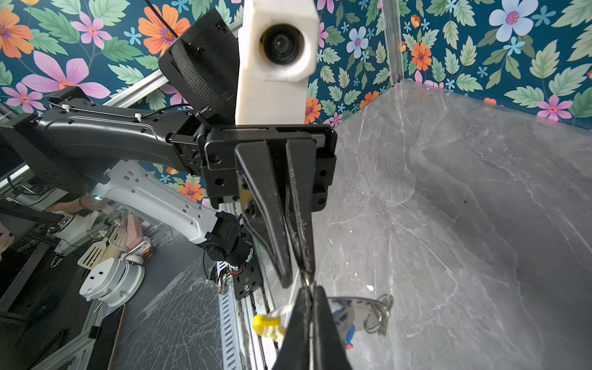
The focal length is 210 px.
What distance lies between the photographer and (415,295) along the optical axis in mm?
360

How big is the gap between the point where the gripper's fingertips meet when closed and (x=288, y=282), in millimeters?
12

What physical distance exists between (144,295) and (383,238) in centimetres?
69.1

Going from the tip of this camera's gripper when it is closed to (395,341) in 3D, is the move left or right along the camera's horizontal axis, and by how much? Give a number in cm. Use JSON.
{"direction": "right", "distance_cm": 13.7}

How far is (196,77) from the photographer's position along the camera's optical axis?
7.01 inches

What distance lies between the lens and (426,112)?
63.3 centimetres

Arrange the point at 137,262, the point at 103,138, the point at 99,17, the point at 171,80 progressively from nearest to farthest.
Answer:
the point at 171,80, the point at 103,138, the point at 99,17, the point at 137,262

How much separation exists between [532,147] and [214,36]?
2.016ft

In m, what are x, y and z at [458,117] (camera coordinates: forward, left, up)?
(0.568, -0.403, 0.155)

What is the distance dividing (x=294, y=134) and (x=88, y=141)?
272 mm

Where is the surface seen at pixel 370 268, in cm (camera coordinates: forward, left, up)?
(41.6, -12.0, -16.9)

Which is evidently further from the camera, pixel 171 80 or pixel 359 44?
pixel 359 44

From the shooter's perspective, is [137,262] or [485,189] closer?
[485,189]

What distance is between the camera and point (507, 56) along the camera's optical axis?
49.3cm

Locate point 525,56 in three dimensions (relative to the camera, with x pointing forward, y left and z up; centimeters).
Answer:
(46.3, -48.0, 25.7)

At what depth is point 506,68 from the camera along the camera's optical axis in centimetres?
50.7

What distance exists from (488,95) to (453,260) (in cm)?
47.4

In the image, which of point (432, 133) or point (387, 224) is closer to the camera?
point (387, 224)

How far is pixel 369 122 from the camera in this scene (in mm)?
704

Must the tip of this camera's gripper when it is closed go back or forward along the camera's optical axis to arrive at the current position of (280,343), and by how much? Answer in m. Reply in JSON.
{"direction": "back", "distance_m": 0.031}

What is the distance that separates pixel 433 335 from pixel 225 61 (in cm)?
43.8

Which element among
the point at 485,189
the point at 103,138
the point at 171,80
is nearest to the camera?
the point at 171,80

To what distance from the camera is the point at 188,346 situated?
0.457 metres

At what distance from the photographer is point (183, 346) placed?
0.462m

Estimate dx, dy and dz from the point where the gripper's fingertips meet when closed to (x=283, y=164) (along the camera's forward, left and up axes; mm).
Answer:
(42, 17, 59)

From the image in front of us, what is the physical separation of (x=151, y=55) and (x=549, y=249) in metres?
0.901

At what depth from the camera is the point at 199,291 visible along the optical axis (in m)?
0.538
